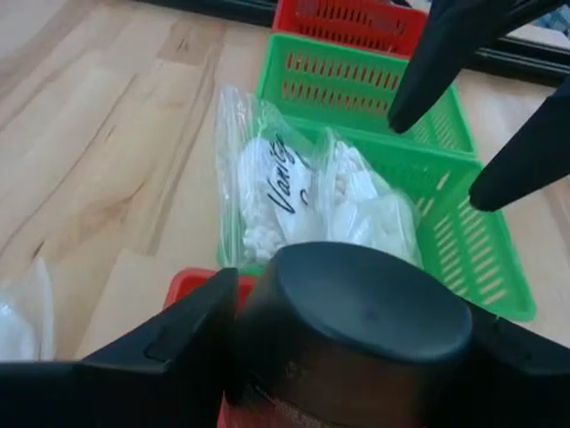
> Which is farther away in this picture, the point at (69, 45) or the green basket @ (472, 226)? Use a full sentence.
Of the point at (69, 45) and the green basket @ (472, 226), the one with the larger depth is the point at (69, 45).
> How far is it from the green basket @ (472, 226) over to the point at (322, 341)? Use a full sentence.
The actual distance between the green basket @ (472, 226) and the point at (322, 341) is close to 20 cm.
> The point at (18, 25) closer than 16 cm to the lens? (Y/N)
N.
> Judging from the image, how far is the point at (418, 117) from the point at (353, 334)? Use a full sentence.
distance from the point at (418, 117) to the point at (353, 334) is roughly 8 cm
